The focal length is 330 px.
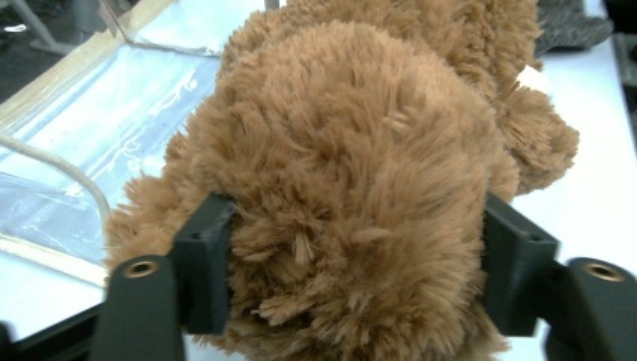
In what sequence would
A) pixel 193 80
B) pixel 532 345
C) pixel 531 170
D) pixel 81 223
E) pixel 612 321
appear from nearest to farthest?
pixel 612 321 → pixel 531 170 → pixel 532 345 → pixel 81 223 → pixel 193 80

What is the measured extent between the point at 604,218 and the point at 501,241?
20.9cm

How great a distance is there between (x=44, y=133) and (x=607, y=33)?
0.529m

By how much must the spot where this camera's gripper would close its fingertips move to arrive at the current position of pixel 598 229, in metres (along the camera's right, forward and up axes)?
(0.172, 0.096, -0.024)

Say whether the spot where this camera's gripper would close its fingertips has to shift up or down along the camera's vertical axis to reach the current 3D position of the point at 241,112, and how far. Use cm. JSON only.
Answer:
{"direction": "up", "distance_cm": 2.4}

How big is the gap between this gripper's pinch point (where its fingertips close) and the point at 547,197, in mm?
187

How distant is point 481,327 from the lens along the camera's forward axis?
76 mm

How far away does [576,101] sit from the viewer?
27.7 centimetres

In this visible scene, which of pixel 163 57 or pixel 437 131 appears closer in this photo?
pixel 437 131

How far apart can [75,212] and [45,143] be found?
0.095 meters

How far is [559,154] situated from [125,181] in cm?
28.8

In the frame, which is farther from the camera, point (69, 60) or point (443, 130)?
point (69, 60)

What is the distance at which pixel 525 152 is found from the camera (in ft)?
0.463

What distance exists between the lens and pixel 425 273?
0.068m

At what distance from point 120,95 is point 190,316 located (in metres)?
0.323

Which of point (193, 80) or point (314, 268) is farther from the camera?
point (193, 80)

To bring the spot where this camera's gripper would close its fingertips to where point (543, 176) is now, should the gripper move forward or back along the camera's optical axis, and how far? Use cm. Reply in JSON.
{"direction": "forward", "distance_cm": 3.9}

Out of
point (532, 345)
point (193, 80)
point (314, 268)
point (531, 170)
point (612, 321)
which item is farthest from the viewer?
point (193, 80)

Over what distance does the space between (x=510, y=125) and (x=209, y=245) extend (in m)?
0.136

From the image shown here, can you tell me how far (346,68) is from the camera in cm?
8.2

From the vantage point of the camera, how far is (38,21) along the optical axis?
1.621 m

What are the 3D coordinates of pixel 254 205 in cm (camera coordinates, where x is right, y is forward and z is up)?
(-1.5, 7.7, -0.6)

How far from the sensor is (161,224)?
9.2 centimetres

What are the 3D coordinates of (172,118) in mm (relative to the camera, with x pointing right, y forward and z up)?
(-134, 297, 57)

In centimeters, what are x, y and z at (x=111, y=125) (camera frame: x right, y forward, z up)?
(-18.9, 29.7, 5.0)

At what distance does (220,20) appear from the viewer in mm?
387

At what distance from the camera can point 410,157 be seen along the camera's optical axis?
0.072 m
